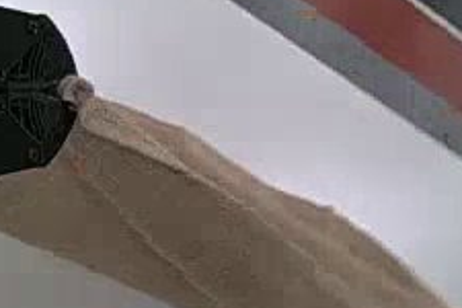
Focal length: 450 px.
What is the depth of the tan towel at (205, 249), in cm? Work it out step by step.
True span ~ 13.1 cm
Edge pixels: (180, 307), (241, 169)
Span in pixels = sqrt((241 - 180)**2 + (307 - 169)**2) = 151 px
Depth = focal length * true span / span in pixels = 450 * 13.1 / 151 = 39.0 cm
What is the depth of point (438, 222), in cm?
57.4
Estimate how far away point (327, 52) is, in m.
2.183
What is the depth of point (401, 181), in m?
0.586
